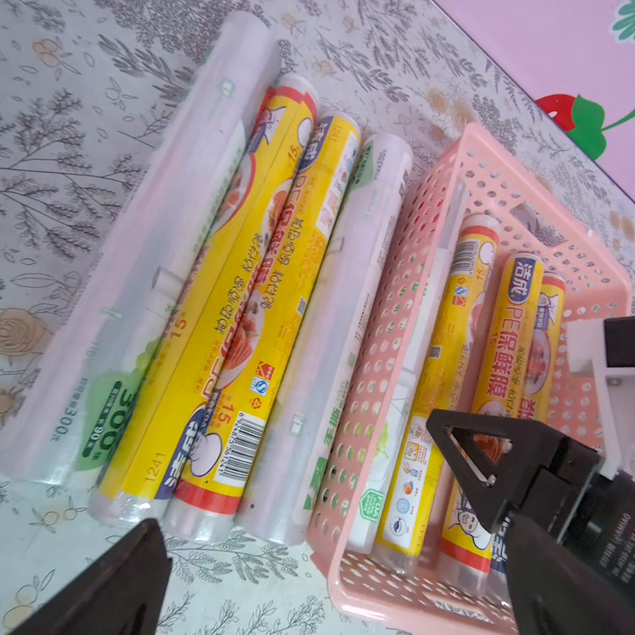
- What would the white roll at pixel column 59, row 440 measure tip to tip? I need it in centimetres.
- 29.0 centimeters.
- From this vantage point, how far off is the white roll at pixel column 59, row 440? I need it in centimetres.
- 16.8 centimeters.
- Let me know the depth of the pink basket at pixel column 418, row 605. I need it in centimetres.
- 21.0 centimeters.
